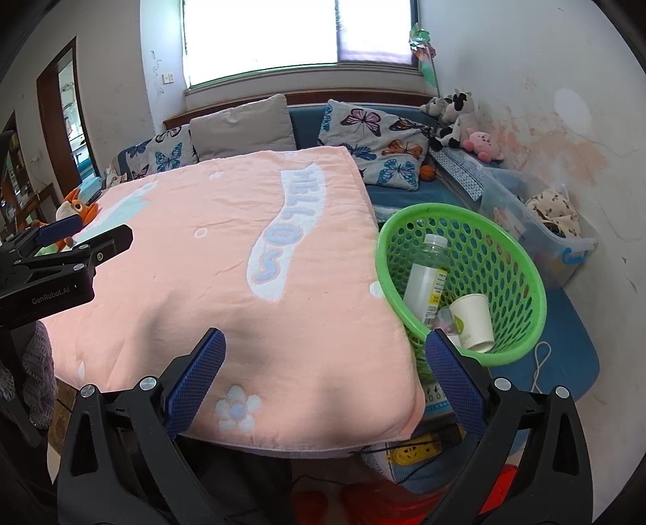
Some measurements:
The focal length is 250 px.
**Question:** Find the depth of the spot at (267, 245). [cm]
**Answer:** 34.0 cm

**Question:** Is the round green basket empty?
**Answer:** No, it has items in it.

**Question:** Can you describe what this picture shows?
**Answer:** Black gripper jaws are in front of a surface covered with a pink patterned cloth, with a green basket of items beside it and cushions and stuffed toys on a blue seat under a window.

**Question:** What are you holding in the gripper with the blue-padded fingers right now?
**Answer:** Nothing, it is open and empty.

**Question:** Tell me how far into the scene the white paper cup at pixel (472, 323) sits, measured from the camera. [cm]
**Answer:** 32.3 cm

